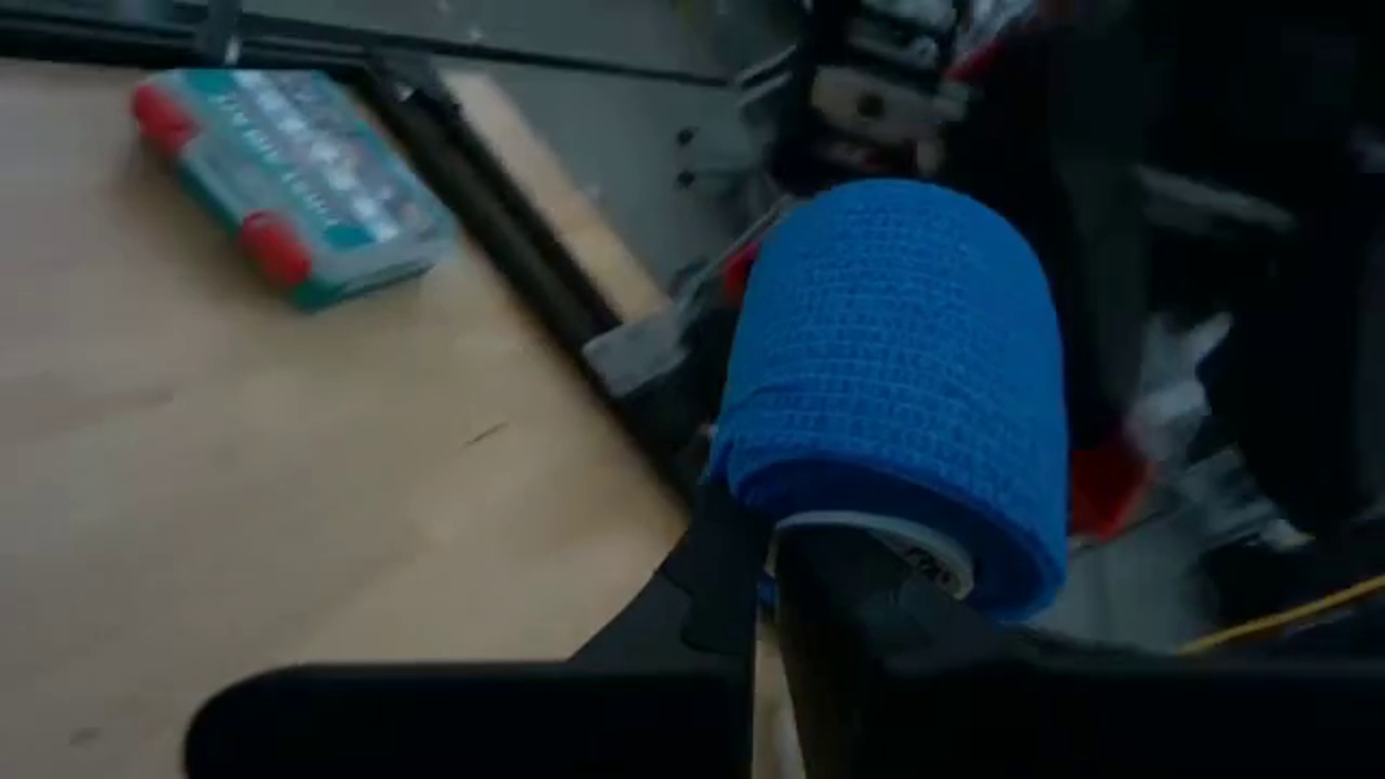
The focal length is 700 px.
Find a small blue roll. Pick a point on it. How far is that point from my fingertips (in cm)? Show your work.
Where the fingertips would meet: at (761, 518), depth ≈ 11.0 cm
Small blue roll: at (892, 420), depth ≈ 8.7 cm
Ahead = object depth - fingertip depth = 8.7 - 11.0 = -2.3 cm
Right of the fingertips ≈ 1.4 cm
Down from the fingertips ≈ -1.6 cm
Straight-line distance = sqrt(ahead^2 + right^2 + down^2) = sqrt((-2.3)^2 + 1.4^2 + (-1.6)^2) = 3.1 cm
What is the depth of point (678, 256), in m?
2.641
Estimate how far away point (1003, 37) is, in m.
0.145
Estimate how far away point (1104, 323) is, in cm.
11.5
